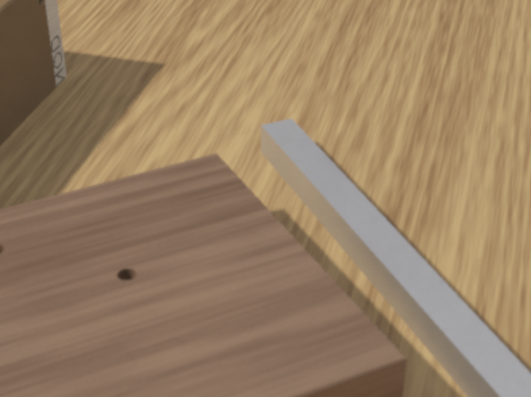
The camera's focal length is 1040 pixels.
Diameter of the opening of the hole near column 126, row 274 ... 0.2 inches
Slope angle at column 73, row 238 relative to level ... 0°
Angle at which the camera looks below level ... 33°
